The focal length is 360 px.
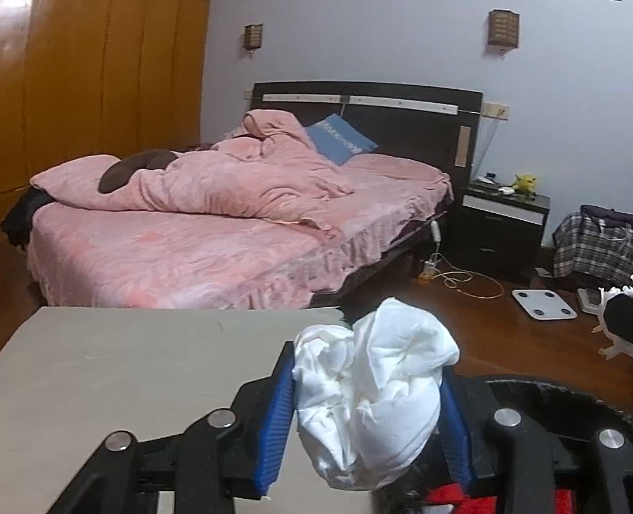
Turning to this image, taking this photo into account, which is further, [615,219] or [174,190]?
[615,219]

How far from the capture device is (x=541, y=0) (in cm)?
146.2

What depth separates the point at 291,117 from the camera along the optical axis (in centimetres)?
176.0

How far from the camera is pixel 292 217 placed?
1165mm

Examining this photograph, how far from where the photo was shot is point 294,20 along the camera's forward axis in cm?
252.5

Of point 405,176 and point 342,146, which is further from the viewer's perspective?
point 342,146

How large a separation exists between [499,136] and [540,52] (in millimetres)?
626

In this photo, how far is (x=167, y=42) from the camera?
282.2 centimetres

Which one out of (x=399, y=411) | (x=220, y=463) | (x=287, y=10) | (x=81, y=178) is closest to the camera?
(x=220, y=463)

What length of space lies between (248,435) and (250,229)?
1043 mm

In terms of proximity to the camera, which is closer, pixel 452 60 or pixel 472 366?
pixel 472 366

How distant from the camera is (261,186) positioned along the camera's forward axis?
3.807 feet

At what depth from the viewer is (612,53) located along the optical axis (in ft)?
4.31

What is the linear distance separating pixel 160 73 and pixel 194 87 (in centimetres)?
43.8

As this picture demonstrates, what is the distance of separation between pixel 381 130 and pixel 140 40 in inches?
94.32

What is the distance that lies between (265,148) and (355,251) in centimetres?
71.5

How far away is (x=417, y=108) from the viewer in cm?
212.2

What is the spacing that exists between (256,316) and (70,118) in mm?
2958

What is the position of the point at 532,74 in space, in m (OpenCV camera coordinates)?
(1.257, -1.112, 1.674)

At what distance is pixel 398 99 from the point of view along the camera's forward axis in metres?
2.19

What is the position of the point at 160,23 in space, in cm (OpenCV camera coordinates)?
(-155.9, -217.7, 266.4)

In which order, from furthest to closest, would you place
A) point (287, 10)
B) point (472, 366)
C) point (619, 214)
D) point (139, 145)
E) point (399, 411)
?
point (139, 145), point (287, 10), point (619, 214), point (472, 366), point (399, 411)

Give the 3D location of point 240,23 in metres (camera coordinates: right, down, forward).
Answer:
(-0.790, -2.196, 2.848)
